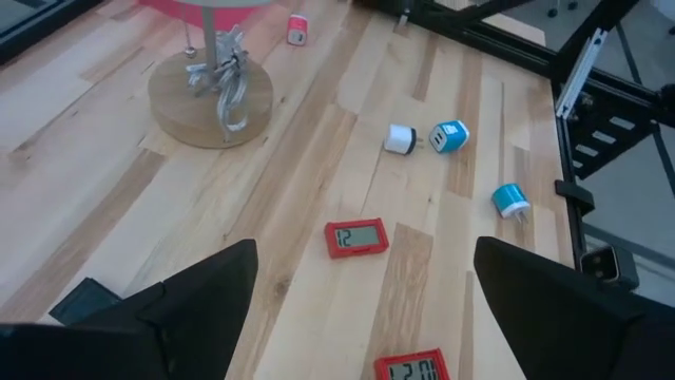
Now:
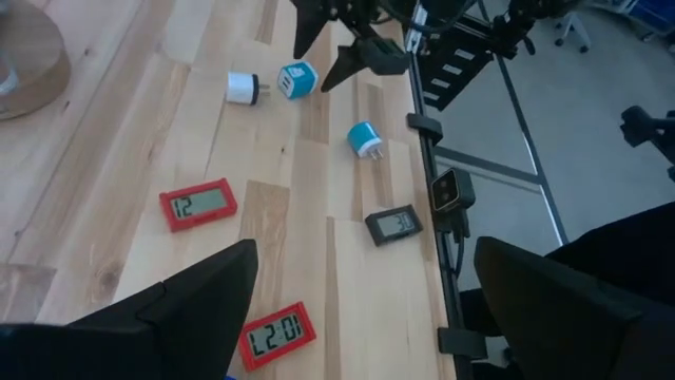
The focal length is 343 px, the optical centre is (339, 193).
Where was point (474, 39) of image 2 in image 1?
[636, 107]
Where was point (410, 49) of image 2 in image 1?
[561, 114]
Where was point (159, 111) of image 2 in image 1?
[330, 152]
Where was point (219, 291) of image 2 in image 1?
on the gripper
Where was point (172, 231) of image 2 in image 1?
[332, 258]
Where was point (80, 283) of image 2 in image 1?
[260, 286]
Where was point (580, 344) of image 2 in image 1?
on the gripper
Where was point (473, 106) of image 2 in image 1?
[612, 175]
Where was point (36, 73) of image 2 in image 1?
[255, 115]
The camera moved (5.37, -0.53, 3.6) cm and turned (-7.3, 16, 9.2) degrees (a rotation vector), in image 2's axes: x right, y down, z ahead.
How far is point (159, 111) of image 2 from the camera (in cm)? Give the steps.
In image 1: (330, 152)
Lens distortion: small
With the camera's turn undone = (330, 152) rotated by (7.3, -16, -9.2) degrees = (219, 114)
Disparity in x = 219 - 159 = 60 px
Pixels from centre = 219 - 339 = -120 px
Depth = (focal length × move right - pixels from centre × move ahead) / disparity = (343 × 5.37 - (-120) × 3.6) / 60 = (1841.91 - (-432)) / 60 = 2273.91 / 60 = 37.9 cm
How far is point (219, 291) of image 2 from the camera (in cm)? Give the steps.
In image 1: it moves with the camera, so can't triangulate
Depth by eye ≈ 8.0 cm
